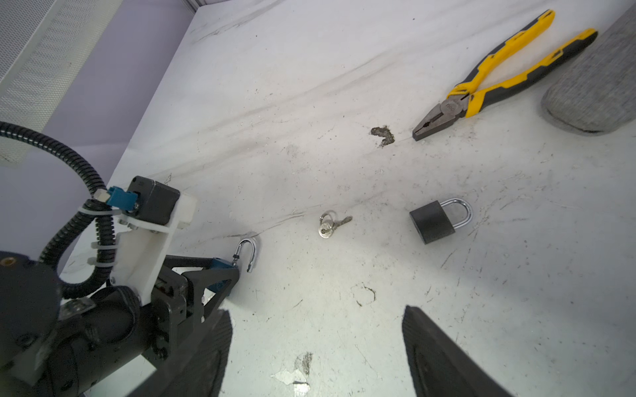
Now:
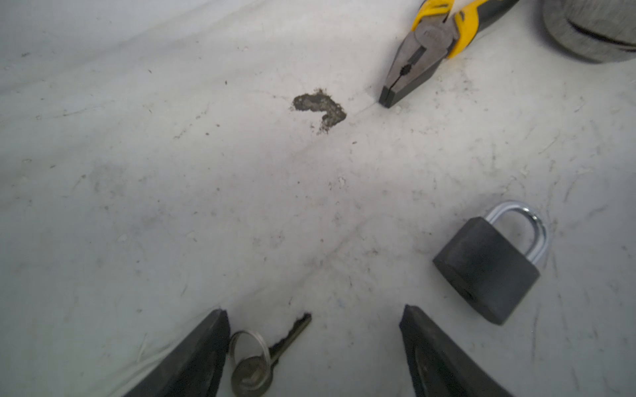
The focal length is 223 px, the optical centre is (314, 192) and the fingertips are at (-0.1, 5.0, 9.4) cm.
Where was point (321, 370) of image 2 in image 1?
[349, 238]
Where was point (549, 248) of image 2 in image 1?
[476, 227]
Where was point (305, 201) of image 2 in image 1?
[362, 176]
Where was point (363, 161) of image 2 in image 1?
[395, 164]
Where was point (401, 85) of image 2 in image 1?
[421, 132]
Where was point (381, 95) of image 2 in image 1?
[412, 134]
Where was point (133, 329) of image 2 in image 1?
[292, 204]
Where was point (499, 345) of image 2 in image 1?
[427, 256]
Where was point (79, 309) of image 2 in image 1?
[277, 193]
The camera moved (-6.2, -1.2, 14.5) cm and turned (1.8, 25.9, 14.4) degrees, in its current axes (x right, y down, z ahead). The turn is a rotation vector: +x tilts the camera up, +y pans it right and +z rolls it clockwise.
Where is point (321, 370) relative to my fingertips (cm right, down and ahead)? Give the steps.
In image 1: (349, 238)
Lens distortion: small
Without the rotation = (349, 238) rotated by (-1.8, -25.9, -14.4) degrees = (259, 249)
Shift in y = 249 - 370 = -121 px
Pixels from centre = 249 - 192 = 57 px
Depth = (focal length * move down - pixels from centre * move ahead) / shift = (223 * (-1.2) - 57 * 14.5) / (-121) = (-267.6 - 826.5) / (-121) = -1094.1 / (-121) = 9.0 cm
Right of the camera: about 0.3 cm
Down from the camera: about 6.8 cm
Offset = (right, down, depth) - fingertips = (0.3, 6.8, 9.0) - (-0.1, 5.0, 9.4) = (0.4, 1.8, -0.4) cm
Between the fingers? maybe
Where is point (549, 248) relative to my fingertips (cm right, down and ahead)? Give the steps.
In image 1: (476, 227)
Lens distortion: small
Without the rotation = (476, 227) rotated by (-1.8, -25.9, -14.4) degrees = (358, 204)
Shift in x = 358 - 549 = -191 px
Pixels from centre = 358 - 314 = 44 px
Depth = (focal length * move right - pixels from centre * move ahead) / shift = (223 * (-6.2) - 44 * 14.5) / (-191) = (-1382.6 - 638) / (-191) = -2020.6 / (-191) = 10.6 cm
Right of the camera: about 11.2 cm
Down from the camera: about 2.5 cm
Offset = (right, down, depth) - fingertips = (11.2, 2.5, 10.6) - (-0.1, 5.0, 9.4) = (11.3, -2.5, 1.2) cm
Between the fingers? no
